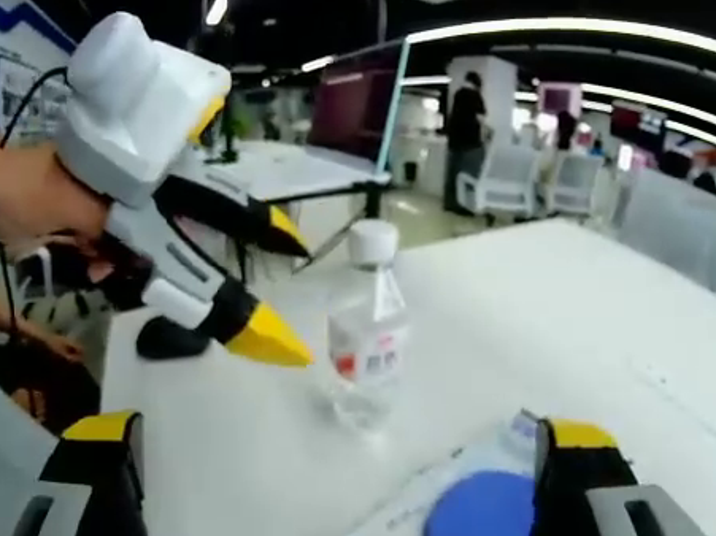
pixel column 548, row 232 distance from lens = 799 mm
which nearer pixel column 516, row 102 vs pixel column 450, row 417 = pixel column 450, row 417
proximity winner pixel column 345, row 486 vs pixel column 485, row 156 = pixel column 345, row 486
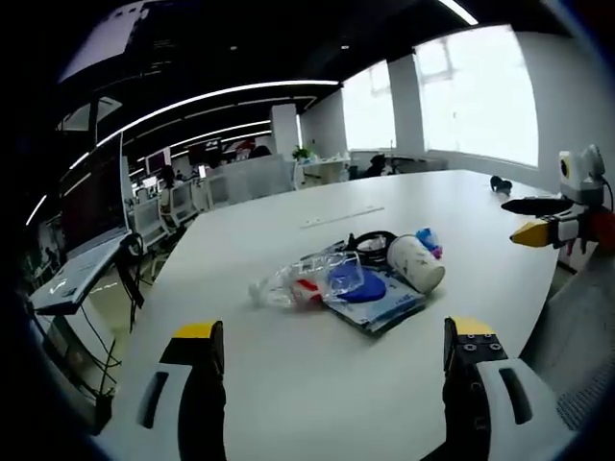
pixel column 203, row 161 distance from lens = 2754 mm
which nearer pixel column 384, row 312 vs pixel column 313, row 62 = pixel column 384, row 312
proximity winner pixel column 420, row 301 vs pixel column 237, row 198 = pixel column 420, row 301
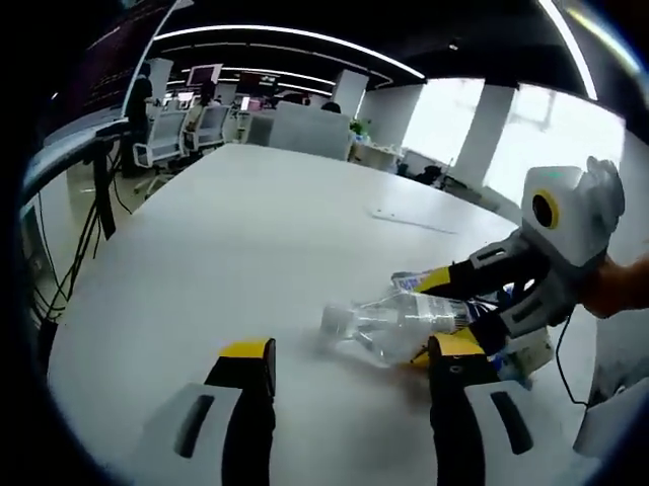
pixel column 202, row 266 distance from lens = 187 mm
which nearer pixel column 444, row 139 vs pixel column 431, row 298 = pixel column 431, row 298
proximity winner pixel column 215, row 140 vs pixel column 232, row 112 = pixel column 215, row 140
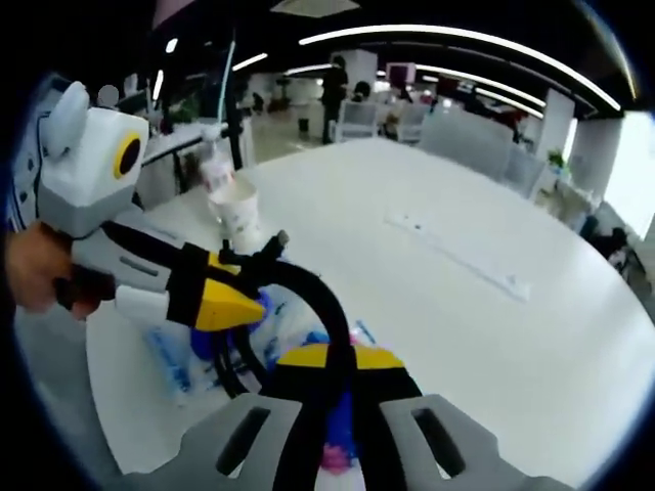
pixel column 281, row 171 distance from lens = 552 mm
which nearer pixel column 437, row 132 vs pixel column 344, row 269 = pixel column 344, row 269
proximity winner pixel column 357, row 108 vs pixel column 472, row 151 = pixel column 472, row 151
